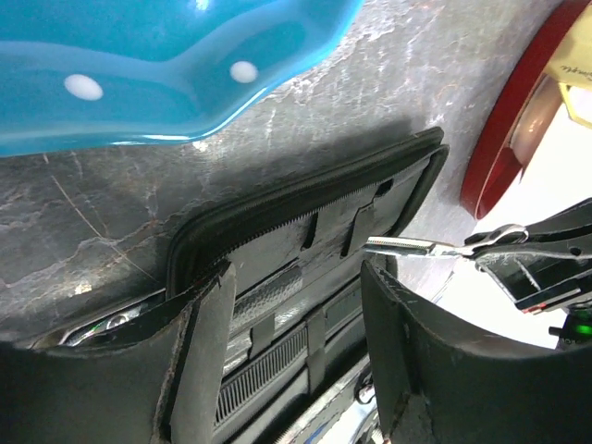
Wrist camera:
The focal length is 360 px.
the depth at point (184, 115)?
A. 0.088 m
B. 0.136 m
A
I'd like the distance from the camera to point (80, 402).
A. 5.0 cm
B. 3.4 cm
A
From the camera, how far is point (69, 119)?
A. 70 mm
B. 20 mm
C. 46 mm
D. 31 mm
A
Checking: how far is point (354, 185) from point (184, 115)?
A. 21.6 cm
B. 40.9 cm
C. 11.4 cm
C
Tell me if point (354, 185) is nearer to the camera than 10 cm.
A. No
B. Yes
A
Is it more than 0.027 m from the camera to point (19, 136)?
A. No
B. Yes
B
